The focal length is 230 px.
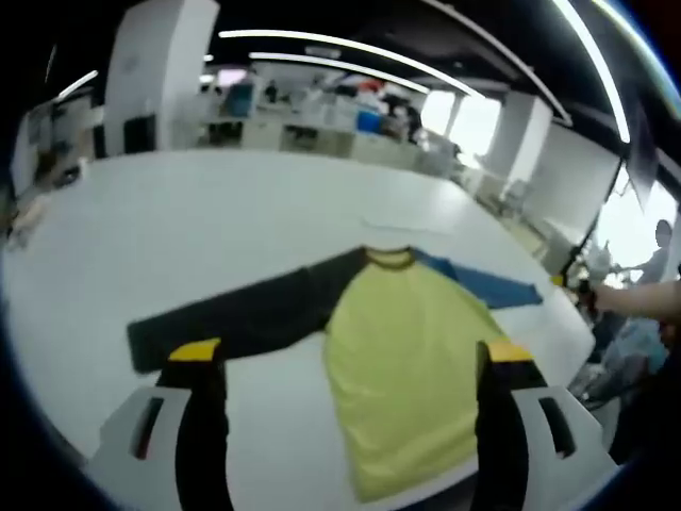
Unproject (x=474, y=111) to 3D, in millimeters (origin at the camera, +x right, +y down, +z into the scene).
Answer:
(3543, -3925, 4849)

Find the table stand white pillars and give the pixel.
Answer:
(159, 73)

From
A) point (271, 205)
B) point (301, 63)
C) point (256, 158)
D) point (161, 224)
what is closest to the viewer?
point (161, 224)

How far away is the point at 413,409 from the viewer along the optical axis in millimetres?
227

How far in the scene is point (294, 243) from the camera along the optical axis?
0.451 meters

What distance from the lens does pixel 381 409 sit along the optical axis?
0.733ft

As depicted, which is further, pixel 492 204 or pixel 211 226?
pixel 492 204

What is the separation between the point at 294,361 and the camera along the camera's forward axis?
0.259 meters

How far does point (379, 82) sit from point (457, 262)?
856.0 cm

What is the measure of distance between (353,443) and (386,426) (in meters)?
0.045

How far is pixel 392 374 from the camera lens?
0.268m

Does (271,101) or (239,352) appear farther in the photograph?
(271,101)

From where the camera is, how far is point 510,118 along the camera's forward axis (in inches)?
121.32

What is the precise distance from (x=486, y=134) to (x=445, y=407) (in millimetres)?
6344

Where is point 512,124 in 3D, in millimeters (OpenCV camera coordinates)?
(3187, -2450, 3064)

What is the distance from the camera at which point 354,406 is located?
0.730ft

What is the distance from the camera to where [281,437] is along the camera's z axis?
0.176 m

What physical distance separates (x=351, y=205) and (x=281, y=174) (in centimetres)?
28.9
